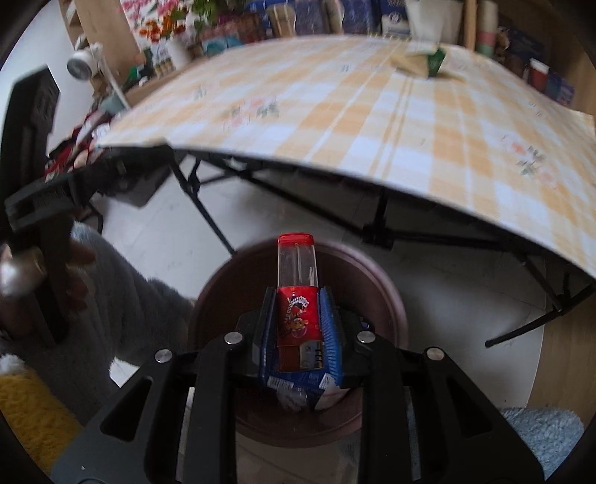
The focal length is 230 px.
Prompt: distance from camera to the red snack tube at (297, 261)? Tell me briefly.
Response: Maybe 134 millimetres.

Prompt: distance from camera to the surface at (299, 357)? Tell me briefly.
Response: Maybe 102 millimetres.

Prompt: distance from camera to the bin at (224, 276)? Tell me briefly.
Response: Maybe 289 millimetres.

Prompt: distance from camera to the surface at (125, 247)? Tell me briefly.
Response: Maybe 846 millimetres.

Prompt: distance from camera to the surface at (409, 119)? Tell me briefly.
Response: Maybe 155 millimetres.

